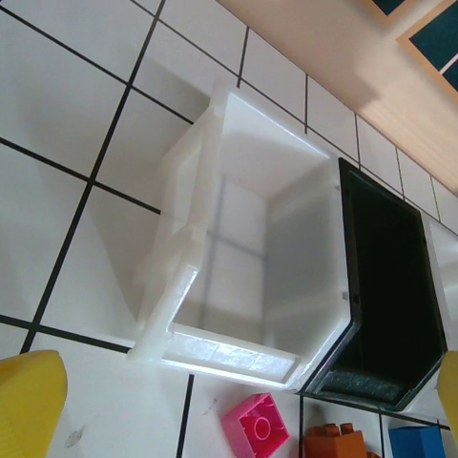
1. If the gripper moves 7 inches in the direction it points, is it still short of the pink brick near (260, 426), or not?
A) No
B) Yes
A) No
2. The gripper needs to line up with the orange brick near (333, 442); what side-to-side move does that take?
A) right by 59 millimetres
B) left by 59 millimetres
A) right by 59 millimetres
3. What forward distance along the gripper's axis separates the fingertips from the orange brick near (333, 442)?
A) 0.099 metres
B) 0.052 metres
A) 0.099 metres
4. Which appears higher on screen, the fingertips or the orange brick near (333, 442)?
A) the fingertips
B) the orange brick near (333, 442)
A) the fingertips
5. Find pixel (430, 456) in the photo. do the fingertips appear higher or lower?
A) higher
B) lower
A) higher
